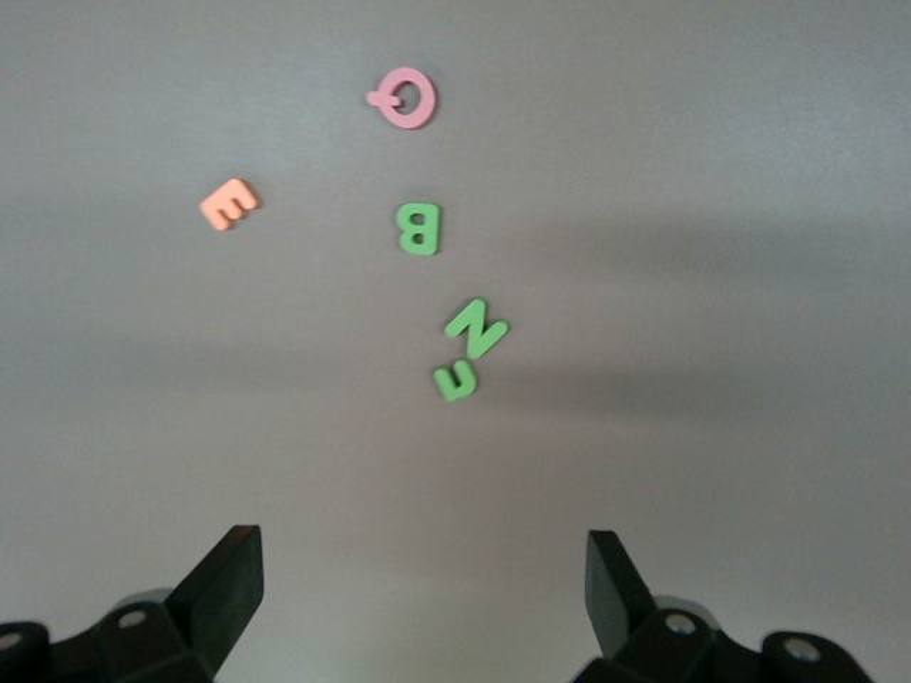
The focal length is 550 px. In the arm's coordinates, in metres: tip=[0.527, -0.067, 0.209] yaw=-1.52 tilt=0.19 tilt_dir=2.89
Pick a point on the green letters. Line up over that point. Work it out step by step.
Green letters: at (473, 327)
Spot straight below the gripper: (462, 357)
Error right in the image ≈ 0.008 m
Error up in the image ≈ 0.022 m
Image right, in the arm's axes = (cos(yaw), sin(yaw)) = (cos(-1.52), sin(-1.52)) = (0.051, -0.999)
Image up, in the arm's axes = (-sin(yaw), cos(yaw)) = (0.999, 0.051)
Move = error right × image right + error up × image up = 0.008 × (0.051, -0.999) + 0.022 × (0.999, 0.051) = (0.022, -0.007) m
Target = tip + move = (0.527, -0.067) + (0.022, -0.007) = (0.549, -0.074) m
Distance to move = √(0.022² + (-0.007)²) = 0.023 m
Lined up before the move (within 0.02 m)? 0.023 ≥ 0.02, so no
